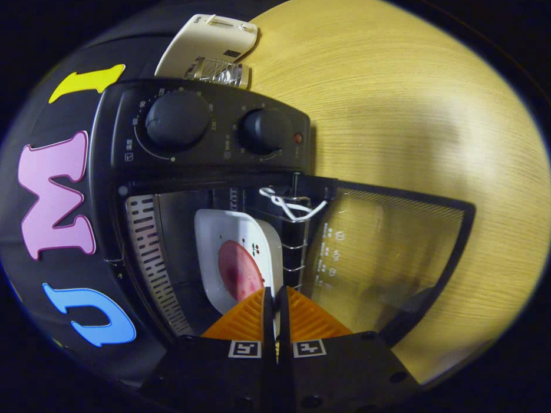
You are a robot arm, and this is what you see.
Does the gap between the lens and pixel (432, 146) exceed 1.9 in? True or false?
true
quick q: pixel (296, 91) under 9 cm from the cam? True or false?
false
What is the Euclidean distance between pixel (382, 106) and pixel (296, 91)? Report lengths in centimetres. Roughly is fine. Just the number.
11
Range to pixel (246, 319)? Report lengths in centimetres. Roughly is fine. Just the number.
9
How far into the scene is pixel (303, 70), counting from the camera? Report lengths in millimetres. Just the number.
176
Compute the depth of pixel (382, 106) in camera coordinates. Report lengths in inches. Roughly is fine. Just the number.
5
